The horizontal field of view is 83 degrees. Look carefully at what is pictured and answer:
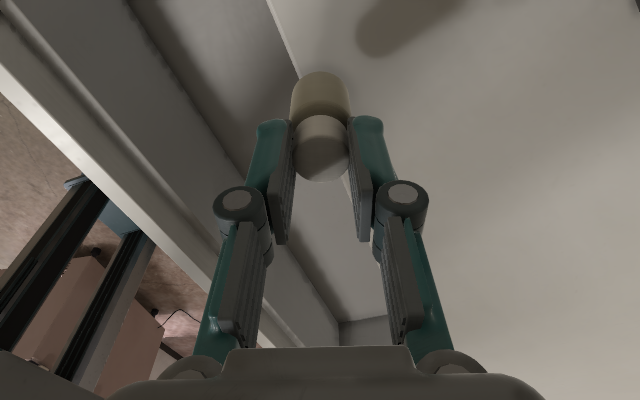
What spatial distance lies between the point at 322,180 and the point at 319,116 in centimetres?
2.5

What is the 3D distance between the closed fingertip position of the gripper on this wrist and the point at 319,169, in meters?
0.003

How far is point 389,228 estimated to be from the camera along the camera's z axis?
0.095 m

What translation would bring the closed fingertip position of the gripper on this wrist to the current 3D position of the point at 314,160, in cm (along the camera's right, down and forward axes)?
(-0.3, -0.2, 0.0)

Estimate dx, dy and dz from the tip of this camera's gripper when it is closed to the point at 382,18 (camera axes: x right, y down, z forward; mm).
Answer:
(31, -77, 43)

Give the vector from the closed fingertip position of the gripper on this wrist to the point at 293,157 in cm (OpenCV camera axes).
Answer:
(-1.0, -0.3, -0.1)

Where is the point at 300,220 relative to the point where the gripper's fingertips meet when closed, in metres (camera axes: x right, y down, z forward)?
(-0.029, 0.043, 0.394)

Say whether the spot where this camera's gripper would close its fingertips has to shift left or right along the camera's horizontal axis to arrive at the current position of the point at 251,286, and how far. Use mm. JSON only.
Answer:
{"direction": "left", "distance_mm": 18}

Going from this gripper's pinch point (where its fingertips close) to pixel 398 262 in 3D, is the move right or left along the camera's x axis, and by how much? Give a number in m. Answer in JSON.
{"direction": "right", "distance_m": 0.018}

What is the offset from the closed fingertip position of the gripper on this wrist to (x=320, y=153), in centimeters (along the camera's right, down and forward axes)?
(0.0, -0.4, -0.2)

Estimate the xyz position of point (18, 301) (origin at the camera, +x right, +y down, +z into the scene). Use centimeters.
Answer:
(-68.1, 22.9, 81.1)

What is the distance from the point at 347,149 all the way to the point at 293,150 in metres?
0.020

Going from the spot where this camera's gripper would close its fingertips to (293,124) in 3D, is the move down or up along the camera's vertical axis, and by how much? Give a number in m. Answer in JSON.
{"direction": "up", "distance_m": 0.018}

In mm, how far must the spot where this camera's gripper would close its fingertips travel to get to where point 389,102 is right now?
94

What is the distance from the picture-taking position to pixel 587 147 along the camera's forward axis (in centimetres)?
23.1

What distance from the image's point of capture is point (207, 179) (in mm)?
389

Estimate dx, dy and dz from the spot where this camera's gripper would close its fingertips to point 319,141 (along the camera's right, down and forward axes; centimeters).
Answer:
(-0.1, -0.8, -0.5)

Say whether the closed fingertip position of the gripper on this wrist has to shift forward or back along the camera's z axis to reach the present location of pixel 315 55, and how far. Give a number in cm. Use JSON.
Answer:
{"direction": "forward", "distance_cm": 5.5}

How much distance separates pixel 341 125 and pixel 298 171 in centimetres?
2.5

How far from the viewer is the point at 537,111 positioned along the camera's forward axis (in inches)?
8.40
